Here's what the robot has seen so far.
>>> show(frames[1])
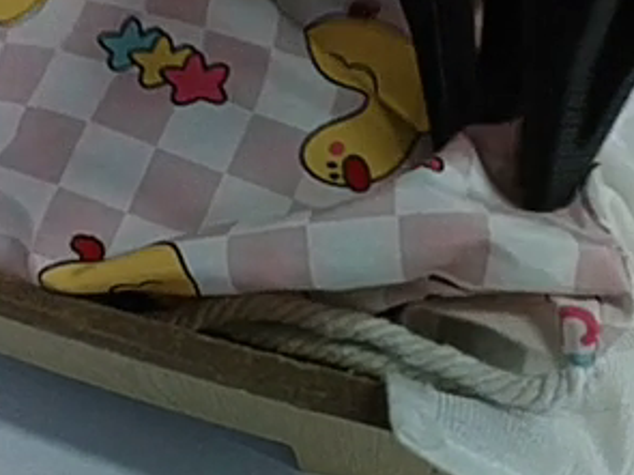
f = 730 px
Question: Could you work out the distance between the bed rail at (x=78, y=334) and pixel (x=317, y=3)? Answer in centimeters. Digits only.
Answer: 9.6

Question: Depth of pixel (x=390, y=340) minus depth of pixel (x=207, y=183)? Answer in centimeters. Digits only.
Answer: -2.4

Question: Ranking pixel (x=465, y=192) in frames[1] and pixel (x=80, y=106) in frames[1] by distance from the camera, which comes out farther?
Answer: pixel (x=80, y=106) in frames[1]

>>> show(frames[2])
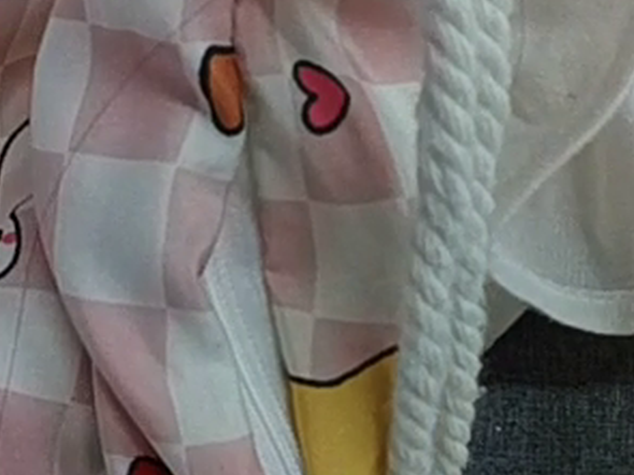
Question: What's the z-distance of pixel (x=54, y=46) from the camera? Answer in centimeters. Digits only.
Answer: 8.6

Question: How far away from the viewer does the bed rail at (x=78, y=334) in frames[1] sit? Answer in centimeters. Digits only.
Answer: 15.0

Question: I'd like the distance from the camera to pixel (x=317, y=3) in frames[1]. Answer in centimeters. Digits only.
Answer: 17.5

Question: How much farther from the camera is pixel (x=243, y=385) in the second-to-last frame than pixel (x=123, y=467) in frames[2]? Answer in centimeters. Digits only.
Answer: 5.7

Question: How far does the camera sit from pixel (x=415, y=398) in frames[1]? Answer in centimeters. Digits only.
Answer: 13.0

